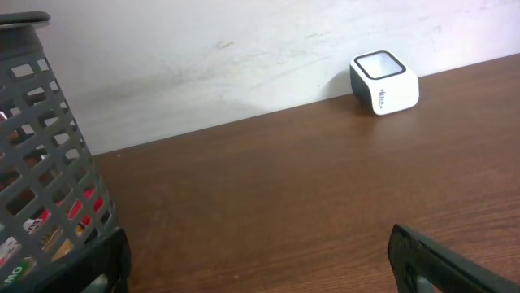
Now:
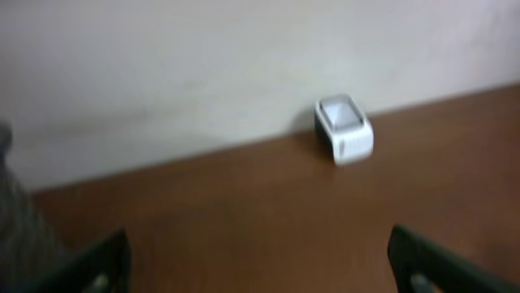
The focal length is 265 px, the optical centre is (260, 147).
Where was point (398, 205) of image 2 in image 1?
[453, 145]
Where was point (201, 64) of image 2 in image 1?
[233, 23]
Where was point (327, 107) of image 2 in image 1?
[363, 60]
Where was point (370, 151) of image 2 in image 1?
[415, 103]
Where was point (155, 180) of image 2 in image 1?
[190, 144]
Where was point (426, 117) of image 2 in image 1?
[486, 73]
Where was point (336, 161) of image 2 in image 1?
[377, 113]
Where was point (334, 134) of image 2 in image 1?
[372, 81]
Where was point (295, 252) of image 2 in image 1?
[328, 190]
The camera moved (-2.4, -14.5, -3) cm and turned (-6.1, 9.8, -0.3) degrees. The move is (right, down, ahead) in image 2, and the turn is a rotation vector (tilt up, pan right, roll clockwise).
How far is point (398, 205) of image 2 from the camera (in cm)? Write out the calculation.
In image 1: (453, 145)
Lens distortion: small
With the camera's turn undone = (453, 145) rotated by (6.1, -9.8, 0.3) degrees = (392, 119)
Disparity in y = 119 - 205 = -86 px
Pixels from centre = 119 - 147 = -28 px
Depth = (focal length * move down - pixels from centre * move ahead) / disparity = (265 * (-14.5) - (-28) * (-3)) / (-86) = (-3842.5 - 84) / (-86) = -3926.5 / (-86) = 45.7 cm
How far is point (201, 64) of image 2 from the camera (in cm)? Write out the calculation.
In image 1: (233, 23)
Lens distortion: small
With the camera's turn undone = (233, 23) rotated by (6.1, -9.8, 0.3) degrees = (184, -19)
Disparity in y = -19 - 64 = -83 px
Pixels from centre = -19 - 147 = -166 px
Depth = (focal length * move down - pixels from centre * move ahead) / disparity = (265 * (-14.5) - (-166) * (-3)) / (-83) = (-3842.5 - 498) / (-83) = -4340.5 / (-83) = 52.3 cm
